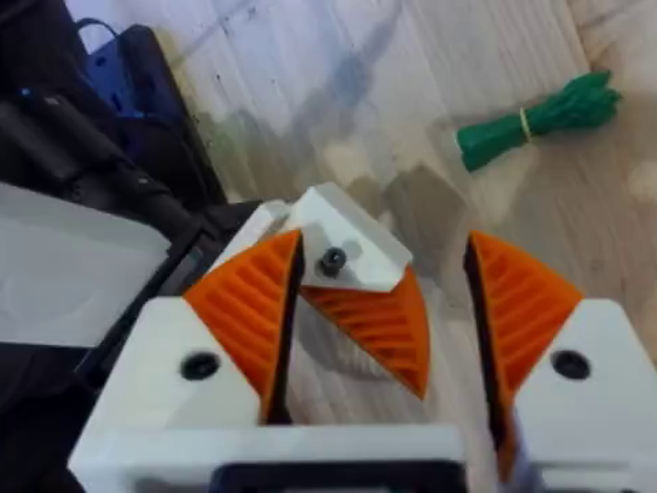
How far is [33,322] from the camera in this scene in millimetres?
196

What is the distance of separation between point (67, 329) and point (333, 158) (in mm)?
229

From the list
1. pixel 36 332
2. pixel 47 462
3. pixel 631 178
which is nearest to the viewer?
pixel 36 332

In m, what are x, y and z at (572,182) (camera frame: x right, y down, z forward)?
(0.163, -0.042, 0.320)

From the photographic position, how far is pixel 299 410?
454mm

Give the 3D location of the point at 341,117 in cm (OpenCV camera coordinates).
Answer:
(1.0, -9.7, 37.3)

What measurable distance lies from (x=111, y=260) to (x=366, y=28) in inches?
9.70

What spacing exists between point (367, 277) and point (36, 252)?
0.117 metres

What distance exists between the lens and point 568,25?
300mm

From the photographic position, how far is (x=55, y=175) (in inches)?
8.87

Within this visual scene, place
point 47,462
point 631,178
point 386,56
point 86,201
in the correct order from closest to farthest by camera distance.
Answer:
1. point 86,201
2. point 631,178
3. point 386,56
4. point 47,462

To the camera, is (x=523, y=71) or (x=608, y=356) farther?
(x=523, y=71)

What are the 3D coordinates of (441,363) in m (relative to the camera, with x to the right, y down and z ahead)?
(0.089, 0.092, 0.388)

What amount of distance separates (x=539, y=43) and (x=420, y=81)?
8.1cm

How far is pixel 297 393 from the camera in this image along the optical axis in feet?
1.477

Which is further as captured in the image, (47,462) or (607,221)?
(47,462)

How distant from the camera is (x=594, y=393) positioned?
0.332 ft

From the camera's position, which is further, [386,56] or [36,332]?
[386,56]

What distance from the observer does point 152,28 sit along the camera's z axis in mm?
419

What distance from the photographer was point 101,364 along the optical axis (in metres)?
0.230

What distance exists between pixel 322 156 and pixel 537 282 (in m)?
0.269

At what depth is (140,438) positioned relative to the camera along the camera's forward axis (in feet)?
0.324

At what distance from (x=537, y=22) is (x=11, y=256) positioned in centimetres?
30.8
